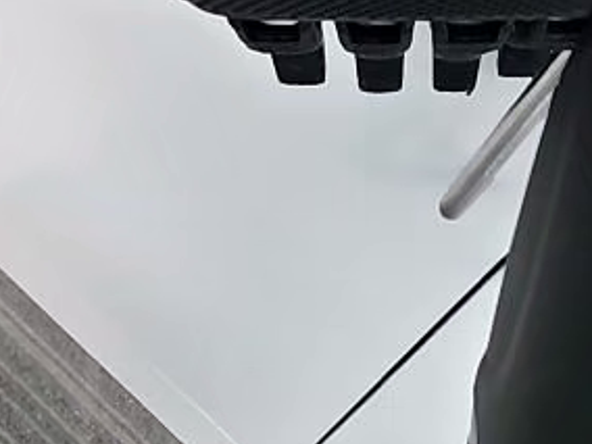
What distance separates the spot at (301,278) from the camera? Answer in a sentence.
The spot at (301,278) has a depth from the camera of 37 cm.
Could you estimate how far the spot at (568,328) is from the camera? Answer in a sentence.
The spot at (568,328) lies at roughly 5 cm from the camera.
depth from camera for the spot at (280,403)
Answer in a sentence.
The spot at (280,403) lies at roughly 48 cm from the camera.
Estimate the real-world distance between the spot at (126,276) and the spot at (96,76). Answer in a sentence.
Measured in 3D, the distance from the spot at (126,276) to the spot at (96,76) is 18 cm.
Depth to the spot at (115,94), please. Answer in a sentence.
The camera is separated from the spot at (115,94) by 39 cm.
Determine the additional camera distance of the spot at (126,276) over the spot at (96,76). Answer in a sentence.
The spot at (126,276) is more remote from the camera than the spot at (96,76) by 13 cm.
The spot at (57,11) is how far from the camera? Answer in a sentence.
Looking through the camera, the spot at (57,11) is about 38 cm away.
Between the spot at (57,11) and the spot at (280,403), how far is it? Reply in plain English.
Straight-line distance, the spot at (280,403) to the spot at (57,11): 30 cm.
